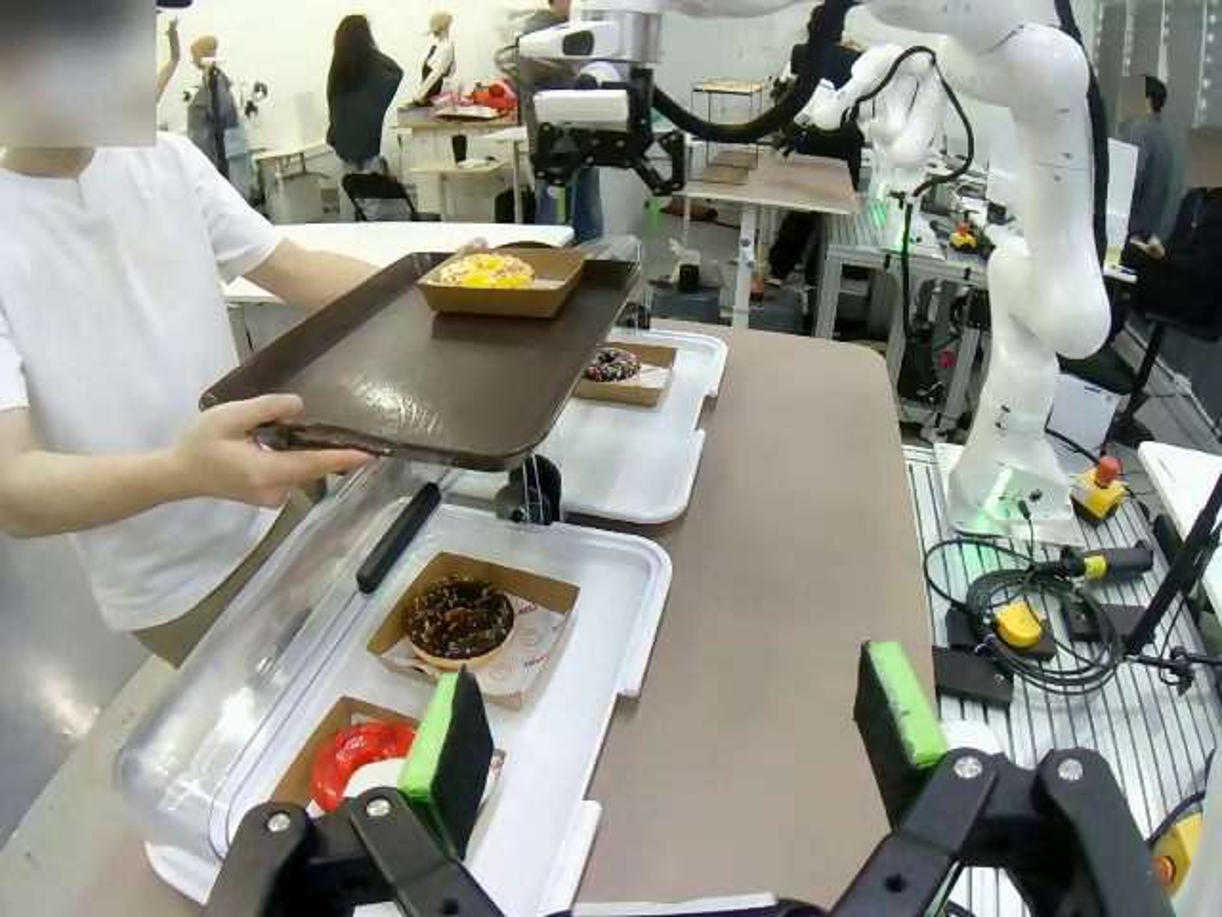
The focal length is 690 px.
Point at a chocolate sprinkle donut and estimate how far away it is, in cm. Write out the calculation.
Position in the image: (461, 619)
Opposite edges: (407, 617), (512, 617)
Size in the image = 512 - 407 = 105 px
Actual size ≈ 8.9 cm
Distance = focal length · actual size / size in the image = 690 · 8.9 / 105 = 58.5 cm
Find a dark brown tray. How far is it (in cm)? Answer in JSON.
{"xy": [392, 377], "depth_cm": 58.6}
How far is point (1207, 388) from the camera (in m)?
2.792
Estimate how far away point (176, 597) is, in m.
0.671
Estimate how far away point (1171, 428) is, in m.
2.620
